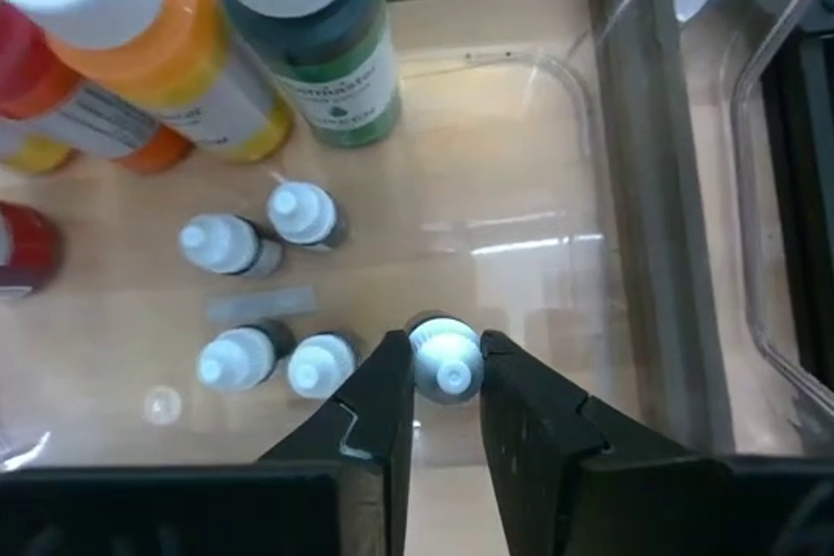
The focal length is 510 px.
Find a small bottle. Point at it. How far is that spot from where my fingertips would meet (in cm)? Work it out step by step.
Where the fingertips would meet: pixel (454, 361), depth ≈ 10.9 cm
Small bottle: pixel (226, 245), depth ≈ 14.6 cm
Forward = object depth - fingertip depth = 14.6 - 10.9 = 3.7 cm
Right of the fingertips ≈ -6.2 cm
Down from the fingertips ≈ -2.7 cm
Distance = √(forward² + right² + down²) = √(3.7² + (-6.2)² + (-2.7)²) = 7.7 cm
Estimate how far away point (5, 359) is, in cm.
19.1
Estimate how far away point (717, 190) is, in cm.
17.8
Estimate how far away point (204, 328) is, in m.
0.187
